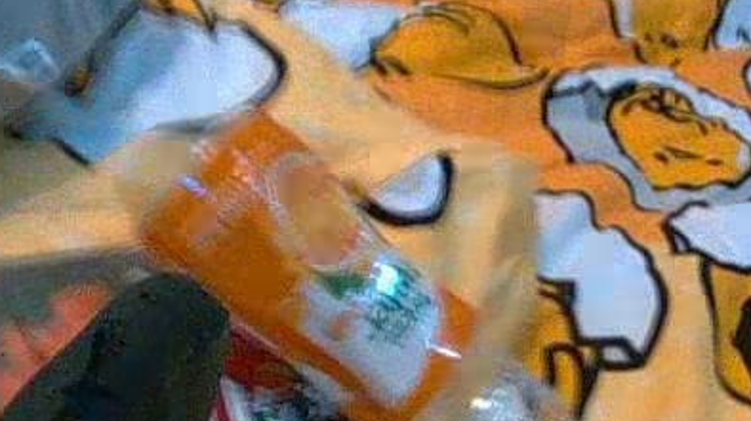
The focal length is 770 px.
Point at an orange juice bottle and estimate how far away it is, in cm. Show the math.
Position in the image: (263, 225)
Edge pixels: (193, 168), (447, 384)
Span in pixels = √((447 − 193)² + (384 − 168)²) = 333 px
Real span ≈ 9.2 cm
Distance from the camera = focal length × real span / span in pixels = 770 × 9.2 / 333 = 21.3 cm
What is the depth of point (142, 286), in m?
0.087
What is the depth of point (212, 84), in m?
0.348
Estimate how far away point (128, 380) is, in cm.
7.2
